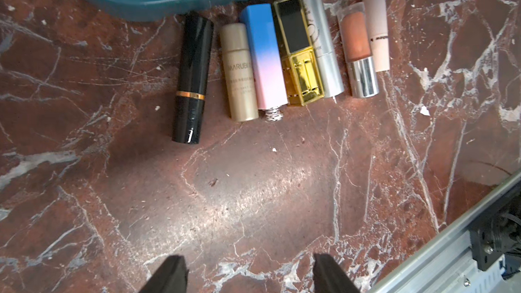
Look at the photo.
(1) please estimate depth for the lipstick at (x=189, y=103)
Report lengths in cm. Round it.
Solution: 16 centimeters
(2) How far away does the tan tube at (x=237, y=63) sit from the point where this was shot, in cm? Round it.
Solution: 17 centimeters
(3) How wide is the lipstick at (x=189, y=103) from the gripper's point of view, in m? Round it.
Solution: 0.02 meters
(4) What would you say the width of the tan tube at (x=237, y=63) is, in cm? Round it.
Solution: 2 centimeters
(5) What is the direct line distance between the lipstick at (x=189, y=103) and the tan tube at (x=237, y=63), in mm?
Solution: 43 millimeters
